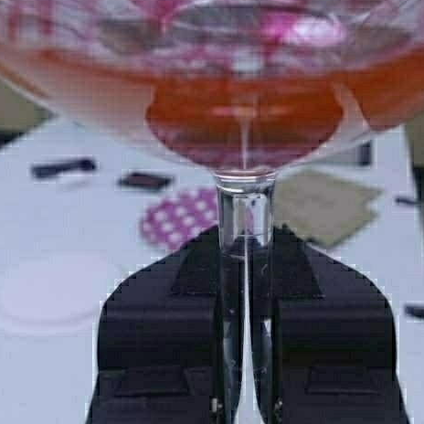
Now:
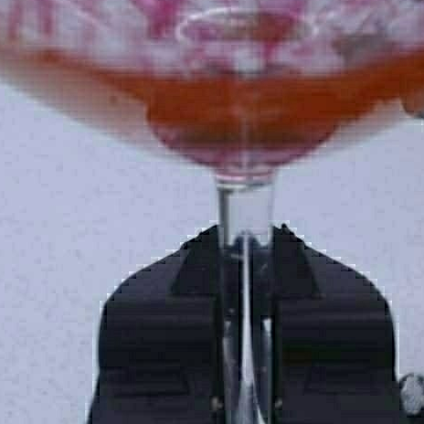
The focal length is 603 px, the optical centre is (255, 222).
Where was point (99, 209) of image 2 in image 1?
out of view
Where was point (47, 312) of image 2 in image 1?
out of view
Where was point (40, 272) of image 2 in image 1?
out of view
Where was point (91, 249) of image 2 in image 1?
out of view
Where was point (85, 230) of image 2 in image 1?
out of view
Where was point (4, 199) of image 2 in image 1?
out of view
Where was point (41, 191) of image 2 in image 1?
out of view
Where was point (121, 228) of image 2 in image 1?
out of view
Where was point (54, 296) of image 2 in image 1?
out of view
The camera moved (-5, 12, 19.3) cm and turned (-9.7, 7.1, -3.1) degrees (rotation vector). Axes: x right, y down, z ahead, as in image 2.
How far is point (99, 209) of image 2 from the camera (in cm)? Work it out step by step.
Match in image 1: out of view, so can't triangulate
Estimated depth ≈ 41.7 cm
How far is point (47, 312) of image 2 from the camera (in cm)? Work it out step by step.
Match in image 1: out of view, so can't triangulate
Estimated depth ≈ 34.9 cm
